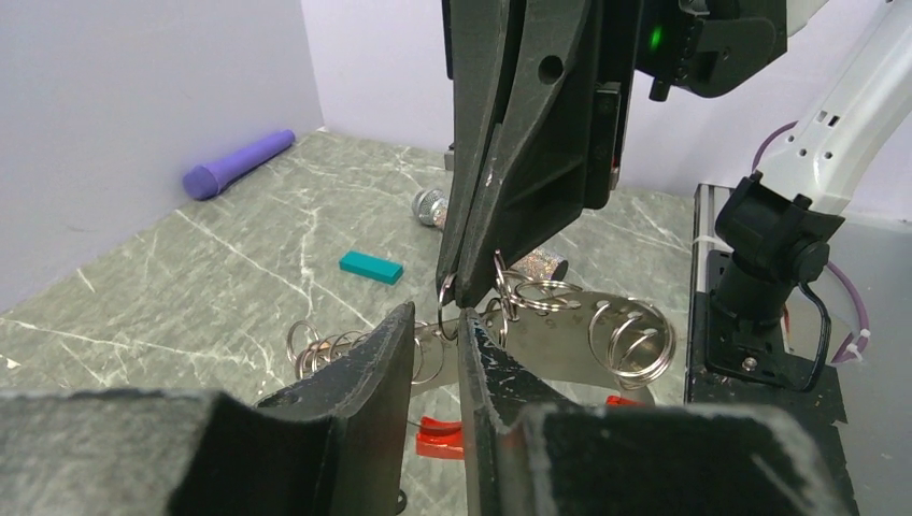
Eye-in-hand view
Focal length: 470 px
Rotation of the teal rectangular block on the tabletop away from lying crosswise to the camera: 25°
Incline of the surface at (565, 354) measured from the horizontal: 75°
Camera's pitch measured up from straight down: 52°
